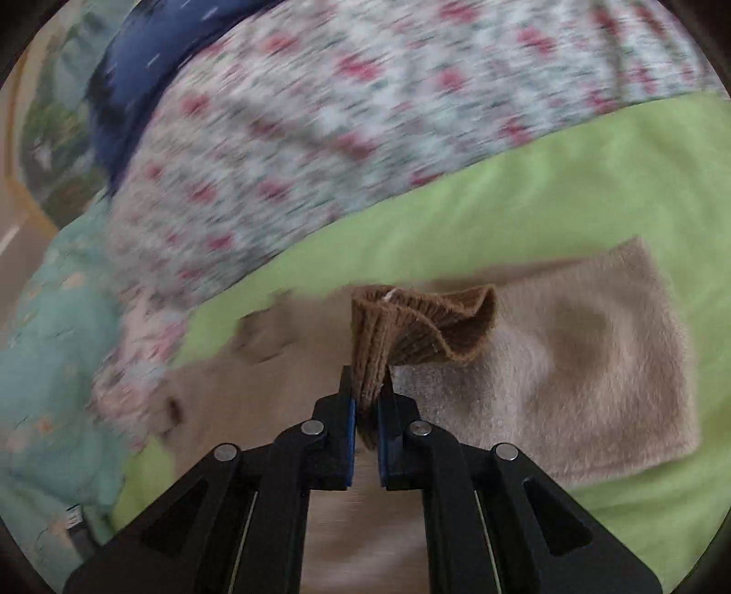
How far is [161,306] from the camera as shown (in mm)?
583

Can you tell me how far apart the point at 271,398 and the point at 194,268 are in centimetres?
34.9

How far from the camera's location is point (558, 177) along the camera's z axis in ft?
0.69

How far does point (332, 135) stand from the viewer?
291 millimetres

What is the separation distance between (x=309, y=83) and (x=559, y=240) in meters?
0.30

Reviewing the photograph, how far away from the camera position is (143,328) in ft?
1.75

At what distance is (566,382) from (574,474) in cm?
5.9

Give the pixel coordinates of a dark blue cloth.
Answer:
(151, 60)

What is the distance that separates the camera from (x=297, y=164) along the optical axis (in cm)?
33.6

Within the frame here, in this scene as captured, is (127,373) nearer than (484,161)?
No

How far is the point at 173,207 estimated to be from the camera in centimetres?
37.9

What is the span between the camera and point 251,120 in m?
0.28

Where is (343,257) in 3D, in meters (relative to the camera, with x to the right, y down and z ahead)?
(-0.025, -0.056, 0.350)

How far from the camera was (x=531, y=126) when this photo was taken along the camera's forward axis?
253mm

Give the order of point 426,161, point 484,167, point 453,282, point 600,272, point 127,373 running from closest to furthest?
1. point 600,272
2. point 453,282
3. point 484,167
4. point 426,161
5. point 127,373

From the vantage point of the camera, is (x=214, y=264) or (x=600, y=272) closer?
(x=600, y=272)

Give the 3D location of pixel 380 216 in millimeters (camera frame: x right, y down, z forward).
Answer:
(23, -110, 349)

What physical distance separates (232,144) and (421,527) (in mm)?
452
